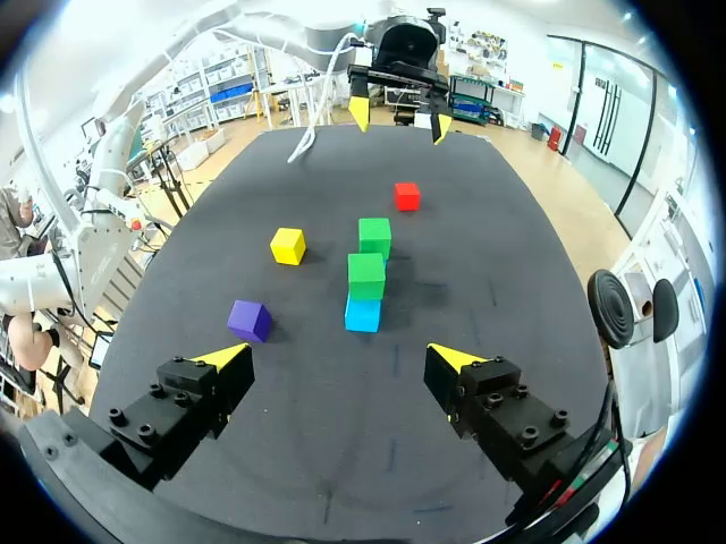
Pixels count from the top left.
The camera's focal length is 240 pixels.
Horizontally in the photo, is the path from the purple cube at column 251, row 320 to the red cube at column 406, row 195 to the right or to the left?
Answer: right
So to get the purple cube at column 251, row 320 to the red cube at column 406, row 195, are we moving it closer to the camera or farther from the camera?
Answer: farther
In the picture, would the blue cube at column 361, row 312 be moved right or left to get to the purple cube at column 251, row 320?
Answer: left
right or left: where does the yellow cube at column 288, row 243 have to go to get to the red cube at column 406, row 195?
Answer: right
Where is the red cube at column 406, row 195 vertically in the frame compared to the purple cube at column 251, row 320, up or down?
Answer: up
